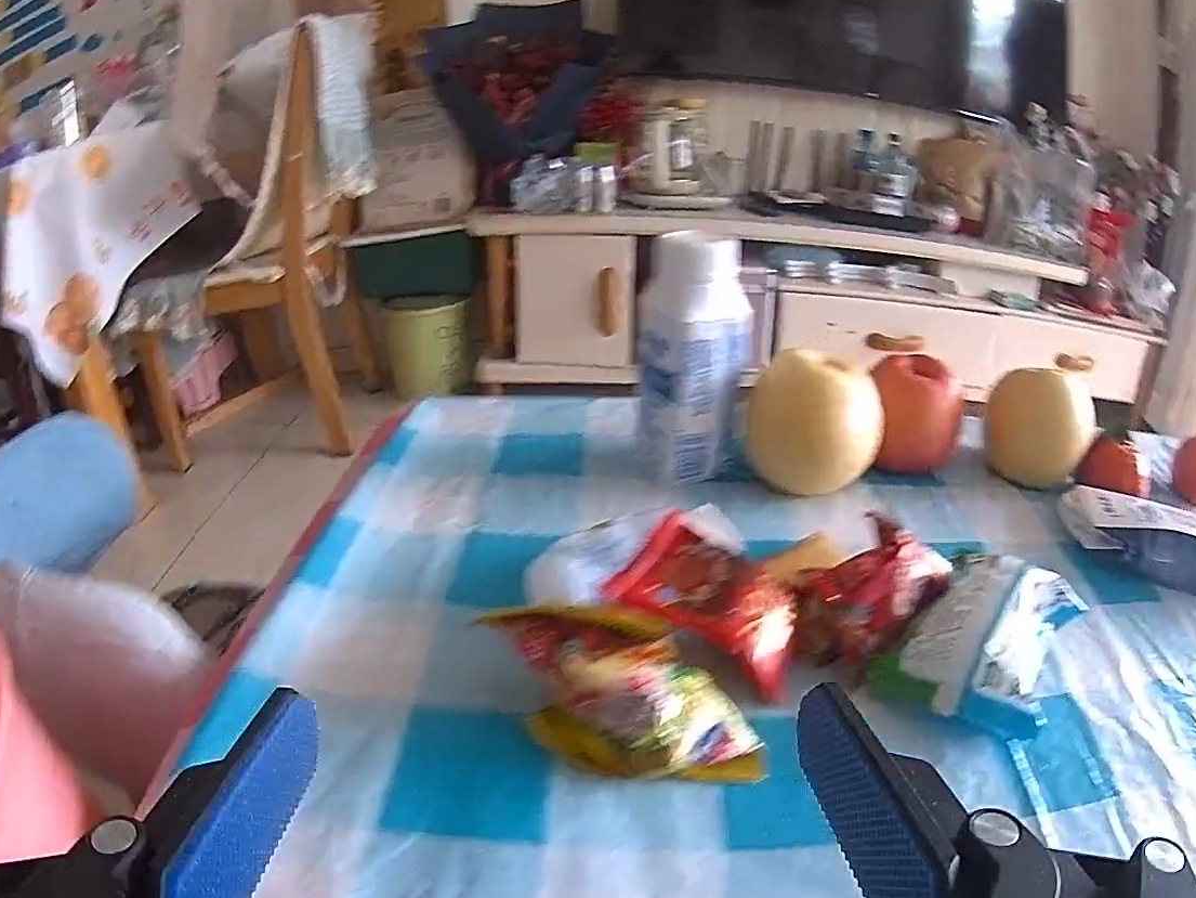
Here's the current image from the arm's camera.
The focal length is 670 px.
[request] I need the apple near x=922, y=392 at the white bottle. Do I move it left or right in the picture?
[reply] left
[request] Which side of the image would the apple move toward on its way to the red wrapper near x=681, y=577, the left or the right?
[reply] left
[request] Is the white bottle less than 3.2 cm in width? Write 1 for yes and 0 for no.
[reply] 0
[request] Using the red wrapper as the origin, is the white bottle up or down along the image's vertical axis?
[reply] up
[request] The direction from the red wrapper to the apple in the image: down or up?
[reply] up
